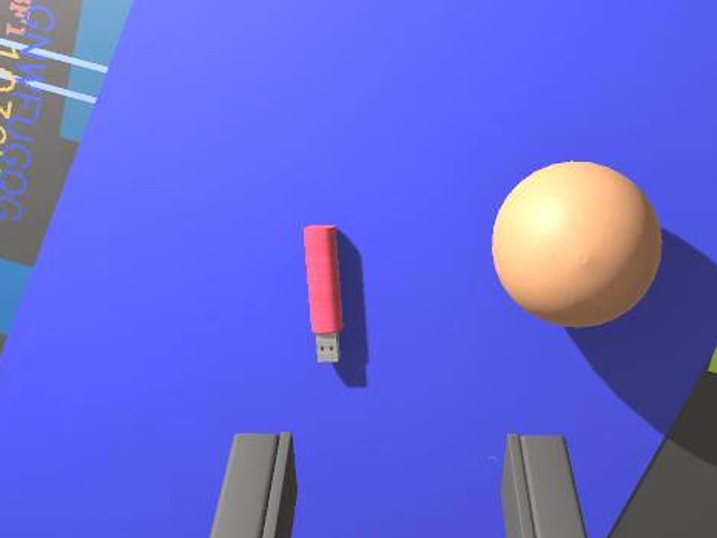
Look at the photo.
1. How far from the plug at x=324, y=290 is the ball at x=577, y=244?
Options: 5.4 centimeters | 10.4 centimeters | 1.4 centimeters | 2.8 centimeters
10.4 centimeters
2. Which is the far one, the ball at x=577, y=244 or the plug at x=324, y=290?
Options: the ball | the plug
the plug
3. How far away from the viewer does the point at x=488, y=292 sit?
Options: 50.4 centimeters | 30.6 centimeters
30.6 centimeters
4. Camera-wise, the point at x=612, y=222 or the point at x=79, y=336, which is closer?
Options: the point at x=79, y=336 | the point at x=612, y=222
the point at x=612, y=222
5. Work out how far the point at x=639, y=500 is from the camera's viewpoint.
Options: 3.3 centimeters | 14.8 centimeters | 7.0 centimeters | 31.2 centimeters
31.2 centimeters
6. From this vantage point, how far off is the point at x=694, y=358?
Options: 42.9 centimeters | 29.7 centimeters | 20.5 centimeters
29.7 centimeters
7. How far is the point at x=528, y=386 from where the picture was taken?
Options: 20.7 centimeters | 31.0 centimeters
31.0 centimeters
8. The point at x=694, y=358 is how far from the point at x=639, y=500?
Options: 3.5 centimeters | 6.2 centimeters | 10.9 centimeters | 19.2 centimeters
6.2 centimeters
